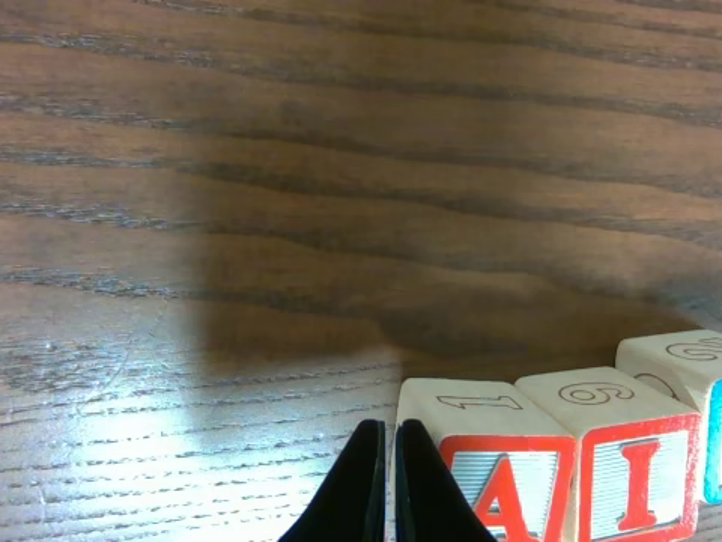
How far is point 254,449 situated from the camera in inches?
4.53

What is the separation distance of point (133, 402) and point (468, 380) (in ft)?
0.255

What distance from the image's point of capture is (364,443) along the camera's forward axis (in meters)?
0.081

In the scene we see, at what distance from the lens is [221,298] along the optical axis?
109 mm

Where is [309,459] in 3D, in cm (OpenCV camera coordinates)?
(-1.2, 4.5, 11.8)

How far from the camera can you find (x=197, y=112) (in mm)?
102

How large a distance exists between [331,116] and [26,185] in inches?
2.46

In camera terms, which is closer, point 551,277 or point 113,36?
point 113,36

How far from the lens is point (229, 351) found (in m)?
0.111

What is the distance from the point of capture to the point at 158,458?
11.2cm

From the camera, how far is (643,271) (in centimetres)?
12.5

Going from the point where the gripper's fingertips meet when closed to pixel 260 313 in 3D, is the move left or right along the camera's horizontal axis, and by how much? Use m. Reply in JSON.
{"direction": "left", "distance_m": 0.026}

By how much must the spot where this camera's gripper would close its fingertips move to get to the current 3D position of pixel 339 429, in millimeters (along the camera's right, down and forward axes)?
(-9, 4, 23)

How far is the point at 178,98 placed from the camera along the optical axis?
10.1cm

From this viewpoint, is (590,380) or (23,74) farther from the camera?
(590,380)

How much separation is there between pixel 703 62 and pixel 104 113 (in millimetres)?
142

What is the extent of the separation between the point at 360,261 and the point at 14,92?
0.248 ft

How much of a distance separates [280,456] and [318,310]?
0.119 feet

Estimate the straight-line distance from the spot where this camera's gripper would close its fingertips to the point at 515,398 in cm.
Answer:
3.5

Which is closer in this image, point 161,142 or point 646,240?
point 161,142

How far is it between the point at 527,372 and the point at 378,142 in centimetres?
6.9

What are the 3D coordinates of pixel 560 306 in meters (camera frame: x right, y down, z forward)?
(0.051, 0.009, 0.123)

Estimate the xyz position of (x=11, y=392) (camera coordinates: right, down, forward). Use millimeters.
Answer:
(-73, 25, 105)

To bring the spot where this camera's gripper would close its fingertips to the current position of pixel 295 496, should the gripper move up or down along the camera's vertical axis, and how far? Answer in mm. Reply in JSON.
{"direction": "down", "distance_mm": 21}

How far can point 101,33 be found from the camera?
0.320ft
